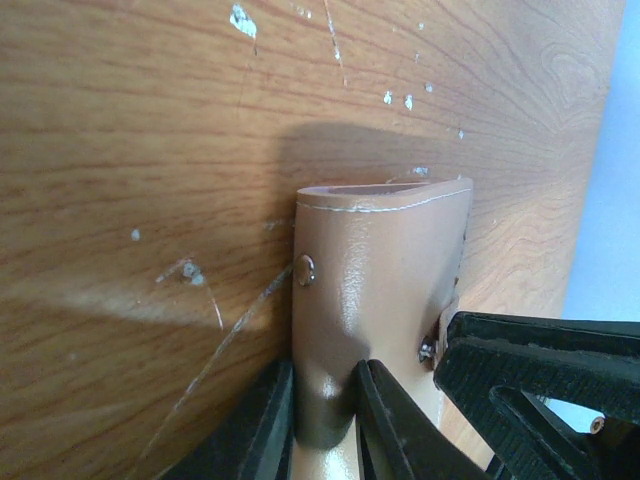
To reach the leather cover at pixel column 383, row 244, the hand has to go right.
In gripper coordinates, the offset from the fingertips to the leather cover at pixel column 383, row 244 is 1.3 cm to the right, 3.5 cm up and 0.7 cm forward.
